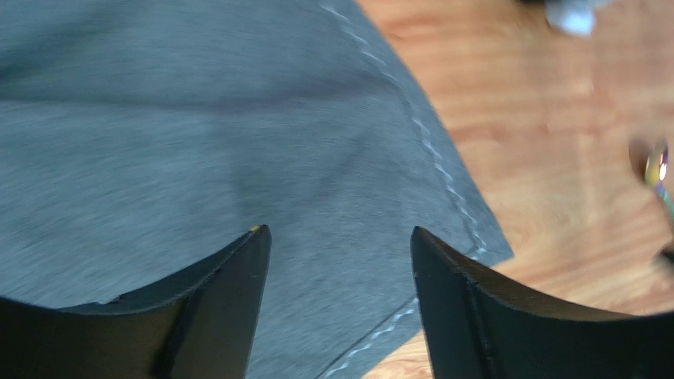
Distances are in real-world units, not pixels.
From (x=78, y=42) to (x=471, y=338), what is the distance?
285 millimetres

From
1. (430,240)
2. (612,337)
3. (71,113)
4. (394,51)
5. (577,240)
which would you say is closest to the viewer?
(612,337)

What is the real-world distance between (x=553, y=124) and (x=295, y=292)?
0.28 meters

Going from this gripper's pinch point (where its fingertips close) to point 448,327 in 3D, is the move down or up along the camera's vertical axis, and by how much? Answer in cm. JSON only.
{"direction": "down", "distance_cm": 1.9}

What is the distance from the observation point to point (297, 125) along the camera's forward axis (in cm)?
26.1

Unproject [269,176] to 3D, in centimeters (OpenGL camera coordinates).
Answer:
(-5.4, 1.2, -25.6)

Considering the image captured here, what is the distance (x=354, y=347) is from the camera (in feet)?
0.90

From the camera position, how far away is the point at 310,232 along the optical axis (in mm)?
264

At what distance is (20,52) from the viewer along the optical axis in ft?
0.71

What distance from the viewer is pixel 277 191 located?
25.7 cm

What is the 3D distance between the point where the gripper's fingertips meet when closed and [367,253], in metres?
0.13

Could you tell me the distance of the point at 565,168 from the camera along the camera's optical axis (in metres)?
0.33

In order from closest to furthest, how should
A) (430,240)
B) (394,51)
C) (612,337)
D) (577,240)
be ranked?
(612,337) → (430,240) → (394,51) → (577,240)

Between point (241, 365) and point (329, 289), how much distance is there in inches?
6.33

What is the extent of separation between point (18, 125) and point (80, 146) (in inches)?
1.42

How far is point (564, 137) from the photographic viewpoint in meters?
0.33

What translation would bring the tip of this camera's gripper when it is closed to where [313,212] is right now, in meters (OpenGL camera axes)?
(-0.021, 0.003, -0.115)

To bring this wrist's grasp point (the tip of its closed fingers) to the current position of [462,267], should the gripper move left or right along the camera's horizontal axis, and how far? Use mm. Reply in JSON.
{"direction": "right", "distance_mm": 35}

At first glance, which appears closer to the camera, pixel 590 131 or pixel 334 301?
pixel 334 301

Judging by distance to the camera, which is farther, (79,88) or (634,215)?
(634,215)

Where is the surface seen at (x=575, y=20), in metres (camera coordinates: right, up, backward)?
(0.206, 0.152, -0.299)

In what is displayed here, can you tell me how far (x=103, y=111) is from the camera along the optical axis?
0.23 m

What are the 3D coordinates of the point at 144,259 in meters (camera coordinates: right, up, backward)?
(-0.136, -0.046, -0.234)

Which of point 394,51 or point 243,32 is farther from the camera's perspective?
point 394,51

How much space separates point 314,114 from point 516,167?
192mm

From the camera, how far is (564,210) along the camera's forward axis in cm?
32.7

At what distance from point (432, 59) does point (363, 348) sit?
24.8 centimetres
